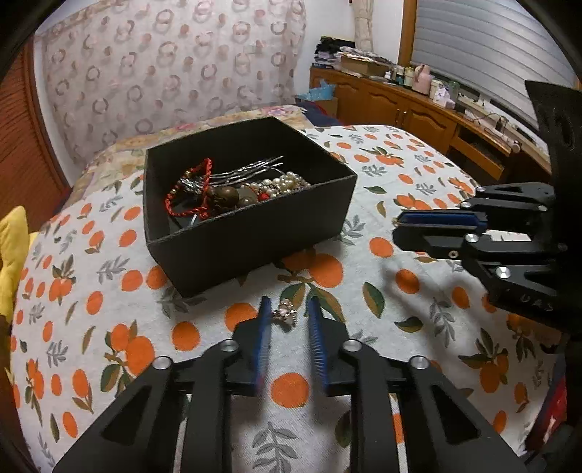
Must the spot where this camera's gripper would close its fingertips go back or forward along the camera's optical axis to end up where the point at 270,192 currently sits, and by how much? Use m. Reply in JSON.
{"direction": "forward", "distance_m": 0.034}

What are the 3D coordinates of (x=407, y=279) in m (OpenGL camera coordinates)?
(0.088, -0.024, -0.151)

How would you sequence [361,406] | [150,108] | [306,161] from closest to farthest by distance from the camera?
[361,406]
[306,161]
[150,108]

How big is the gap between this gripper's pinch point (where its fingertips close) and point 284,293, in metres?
0.013

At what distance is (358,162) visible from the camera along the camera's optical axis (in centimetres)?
25.5

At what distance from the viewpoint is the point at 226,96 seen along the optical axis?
1.583 metres

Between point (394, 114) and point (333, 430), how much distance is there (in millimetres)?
1625

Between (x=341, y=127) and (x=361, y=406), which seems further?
(x=341, y=127)

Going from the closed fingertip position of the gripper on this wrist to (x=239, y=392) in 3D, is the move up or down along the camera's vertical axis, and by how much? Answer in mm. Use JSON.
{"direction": "down", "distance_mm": 17}

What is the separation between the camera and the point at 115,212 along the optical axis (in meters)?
0.188

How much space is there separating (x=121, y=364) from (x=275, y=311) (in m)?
0.113

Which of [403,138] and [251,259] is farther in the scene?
[403,138]

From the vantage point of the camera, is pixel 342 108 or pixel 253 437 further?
pixel 342 108

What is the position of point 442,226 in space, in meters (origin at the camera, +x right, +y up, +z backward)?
(0.084, 0.012, -0.103)

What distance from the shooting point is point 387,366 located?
0.069 m

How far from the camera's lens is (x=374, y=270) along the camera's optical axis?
0.512 ft

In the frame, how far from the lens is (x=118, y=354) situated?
0.103m

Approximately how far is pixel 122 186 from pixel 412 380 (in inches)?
12.77

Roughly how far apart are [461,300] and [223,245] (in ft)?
0.596

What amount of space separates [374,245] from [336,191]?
63 millimetres

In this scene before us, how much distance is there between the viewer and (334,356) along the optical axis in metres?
0.076

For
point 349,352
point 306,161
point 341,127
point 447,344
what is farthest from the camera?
point 341,127

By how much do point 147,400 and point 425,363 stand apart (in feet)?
0.321

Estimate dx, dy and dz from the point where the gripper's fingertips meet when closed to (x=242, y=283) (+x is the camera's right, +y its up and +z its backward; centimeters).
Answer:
(-3.2, 1.1, -1.5)

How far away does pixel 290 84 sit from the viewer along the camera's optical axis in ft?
5.575

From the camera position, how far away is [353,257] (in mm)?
162

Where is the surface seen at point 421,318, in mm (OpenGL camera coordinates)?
(91, -49, -131)
